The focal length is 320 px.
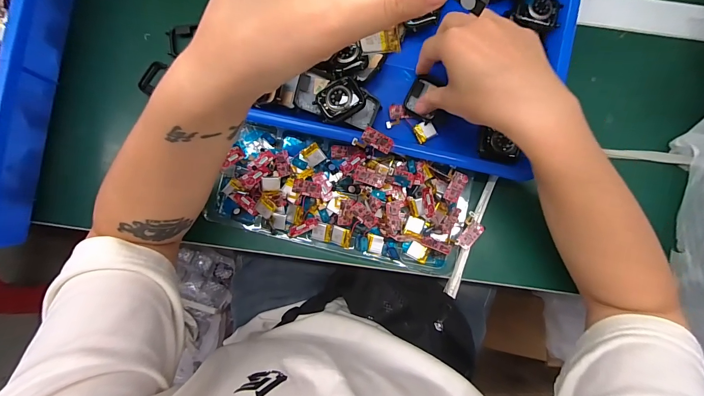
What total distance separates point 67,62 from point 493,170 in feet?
1.552

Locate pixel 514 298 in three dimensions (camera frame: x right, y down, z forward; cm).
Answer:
(37.0, 23.0, 74.0)

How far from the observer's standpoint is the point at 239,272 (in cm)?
53.3

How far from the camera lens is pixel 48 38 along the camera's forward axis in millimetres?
324

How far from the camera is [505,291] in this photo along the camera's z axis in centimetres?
74.9

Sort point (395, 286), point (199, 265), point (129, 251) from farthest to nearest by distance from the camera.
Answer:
point (199, 265) → point (395, 286) → point (129, 251)

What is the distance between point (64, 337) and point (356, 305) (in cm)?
32.5

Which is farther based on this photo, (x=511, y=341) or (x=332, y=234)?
(x=511, y=341)

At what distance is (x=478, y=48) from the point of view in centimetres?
23.7

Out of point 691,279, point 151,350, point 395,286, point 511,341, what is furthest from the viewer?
point 511,341

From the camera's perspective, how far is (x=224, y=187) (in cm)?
33.0

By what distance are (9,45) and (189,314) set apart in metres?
0.716

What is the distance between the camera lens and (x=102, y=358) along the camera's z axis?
0.196m

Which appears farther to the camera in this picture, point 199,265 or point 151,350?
point 199,265

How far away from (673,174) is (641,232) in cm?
13.0

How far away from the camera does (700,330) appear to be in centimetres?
31.0

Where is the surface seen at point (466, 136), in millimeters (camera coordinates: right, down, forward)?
(115, -62, 325)

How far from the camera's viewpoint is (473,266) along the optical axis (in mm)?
349

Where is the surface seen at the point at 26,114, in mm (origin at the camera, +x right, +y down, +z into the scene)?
(-317, -81, 315)

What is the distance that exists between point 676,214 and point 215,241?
0.467 metres

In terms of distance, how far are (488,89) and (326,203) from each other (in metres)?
0.175

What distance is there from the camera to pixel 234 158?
0.324 metres

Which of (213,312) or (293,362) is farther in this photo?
(213,312)
